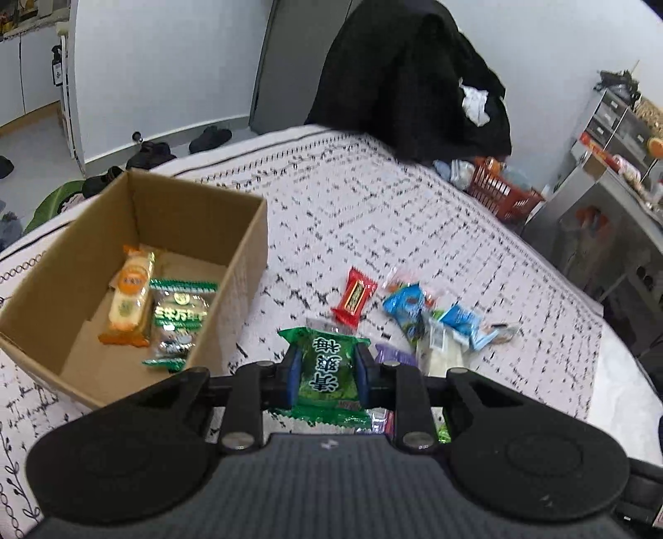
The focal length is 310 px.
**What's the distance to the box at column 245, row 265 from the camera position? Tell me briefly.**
Roughly 21.7 centimeters.

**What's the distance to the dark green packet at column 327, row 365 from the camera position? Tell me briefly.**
Roughly 13.4 centimeters.

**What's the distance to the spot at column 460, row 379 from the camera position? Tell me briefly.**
Roughly 9.0 centimeters.

